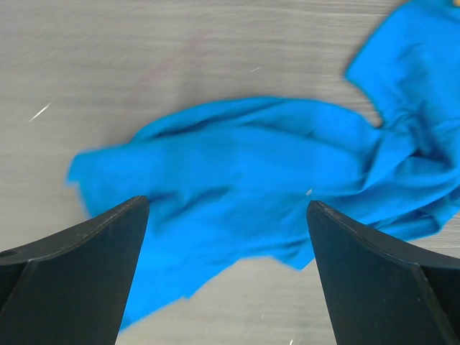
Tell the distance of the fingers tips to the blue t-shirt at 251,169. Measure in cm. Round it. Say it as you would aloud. fifteen centimetres
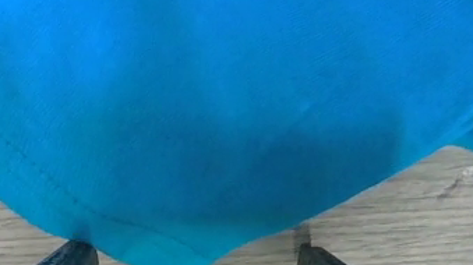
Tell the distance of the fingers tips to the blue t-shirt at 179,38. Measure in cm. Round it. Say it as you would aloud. six centimetres
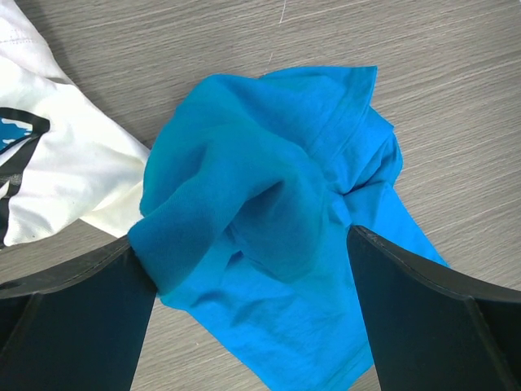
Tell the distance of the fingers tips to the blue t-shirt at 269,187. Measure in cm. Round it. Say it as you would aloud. two centimetres
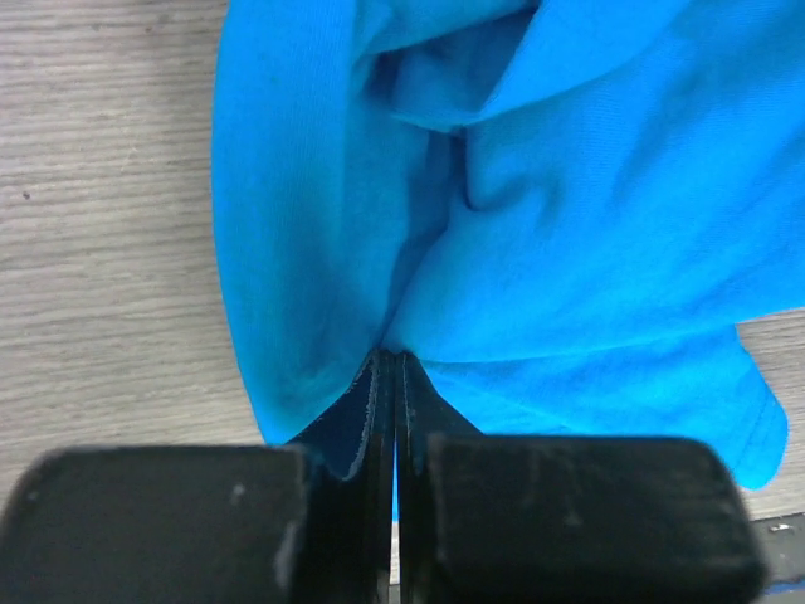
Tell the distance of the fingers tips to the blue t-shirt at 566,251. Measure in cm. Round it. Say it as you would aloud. six centimetres
